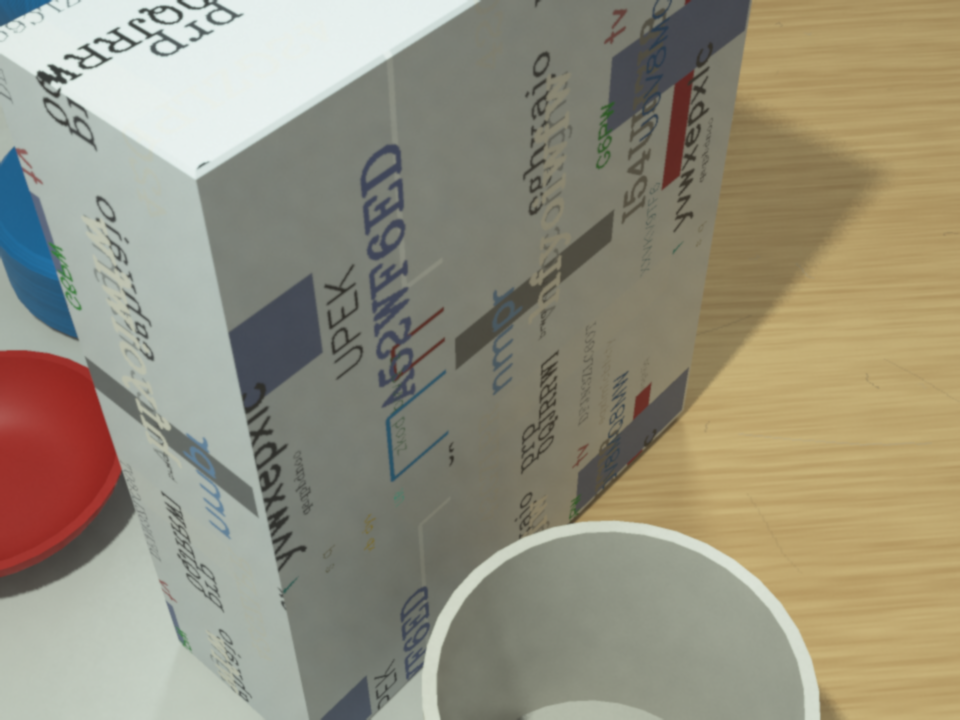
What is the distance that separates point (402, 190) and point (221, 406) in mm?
53

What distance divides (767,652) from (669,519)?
0.114m

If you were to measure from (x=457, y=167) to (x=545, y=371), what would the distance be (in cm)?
9.0

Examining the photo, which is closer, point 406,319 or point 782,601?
point 406,319

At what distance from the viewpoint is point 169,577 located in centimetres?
34.1

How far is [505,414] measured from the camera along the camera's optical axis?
32.8 cm

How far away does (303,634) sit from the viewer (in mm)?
303

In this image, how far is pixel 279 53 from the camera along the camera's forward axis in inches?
8.74

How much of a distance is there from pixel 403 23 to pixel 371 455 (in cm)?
9.8

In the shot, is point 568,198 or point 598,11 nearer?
point 598,11

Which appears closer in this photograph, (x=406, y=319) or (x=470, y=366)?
(x=406, y=319)

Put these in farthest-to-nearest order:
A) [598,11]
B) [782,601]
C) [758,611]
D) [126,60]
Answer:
[782,601], [758,611], [598,11], [126,60]

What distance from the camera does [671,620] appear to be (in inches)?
12.56

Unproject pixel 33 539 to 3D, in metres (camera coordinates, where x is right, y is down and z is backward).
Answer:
(-0.133, 0.053, -0.393)

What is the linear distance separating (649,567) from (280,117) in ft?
0.487

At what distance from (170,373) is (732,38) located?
159mm

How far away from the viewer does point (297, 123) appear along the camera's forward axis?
0.213 m

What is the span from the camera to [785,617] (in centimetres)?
28.4

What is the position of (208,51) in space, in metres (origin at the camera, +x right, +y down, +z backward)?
(-0.046, -0.052, -0.222)

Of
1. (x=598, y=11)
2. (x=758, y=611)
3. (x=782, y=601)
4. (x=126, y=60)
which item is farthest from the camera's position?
(x=782, y=601)

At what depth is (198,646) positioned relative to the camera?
1.185ft

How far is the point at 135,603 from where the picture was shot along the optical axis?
1.257 ft

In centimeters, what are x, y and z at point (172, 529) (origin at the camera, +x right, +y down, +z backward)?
(-7.3, 4.0, -31.5)
